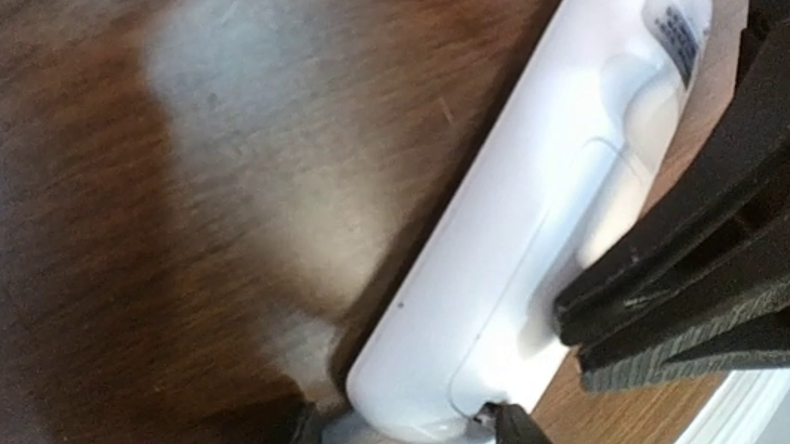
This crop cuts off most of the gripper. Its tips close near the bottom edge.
the small silver label left/right of gripper = right
the small silver label above/below tool axis (wrist cam) = up by 3 inches
